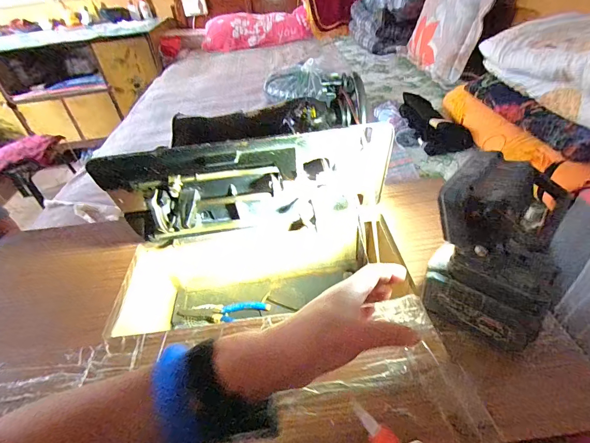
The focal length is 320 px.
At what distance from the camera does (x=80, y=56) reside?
2.081m

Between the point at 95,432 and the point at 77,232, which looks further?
the point at 77,232

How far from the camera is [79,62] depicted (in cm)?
210.6

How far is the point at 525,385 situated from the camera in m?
0.333

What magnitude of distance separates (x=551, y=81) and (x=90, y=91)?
2571 mm

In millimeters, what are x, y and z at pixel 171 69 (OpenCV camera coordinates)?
(-706, -868, 1844)

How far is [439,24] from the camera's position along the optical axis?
1320mm

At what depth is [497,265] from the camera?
1.081 ft

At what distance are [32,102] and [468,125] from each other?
2370mm

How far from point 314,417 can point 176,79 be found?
1790 mm

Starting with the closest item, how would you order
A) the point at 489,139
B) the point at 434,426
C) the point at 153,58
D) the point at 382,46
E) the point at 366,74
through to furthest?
the point at 434,426
the point at 489,139
the point at 366,74
the point at 382,46
the point at 153,58

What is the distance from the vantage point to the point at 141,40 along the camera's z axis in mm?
1903

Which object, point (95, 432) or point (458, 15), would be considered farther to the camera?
point (458, 15)

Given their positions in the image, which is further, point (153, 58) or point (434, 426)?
point (153, 58)

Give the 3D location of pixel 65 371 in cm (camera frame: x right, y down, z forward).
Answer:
(-28.4, 18.6, 40.1)

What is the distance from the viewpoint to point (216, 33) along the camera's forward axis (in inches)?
81.17

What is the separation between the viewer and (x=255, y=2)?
222.7 cm

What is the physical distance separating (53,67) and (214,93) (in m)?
1.265

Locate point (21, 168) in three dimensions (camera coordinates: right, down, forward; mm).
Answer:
(-1544, -297, 1832)

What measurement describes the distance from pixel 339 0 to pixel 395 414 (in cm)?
231.1

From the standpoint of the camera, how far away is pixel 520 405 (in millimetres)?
320

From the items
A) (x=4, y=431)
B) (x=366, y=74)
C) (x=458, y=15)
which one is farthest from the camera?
(x=366, y=74)

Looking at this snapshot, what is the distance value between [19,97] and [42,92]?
133 mm
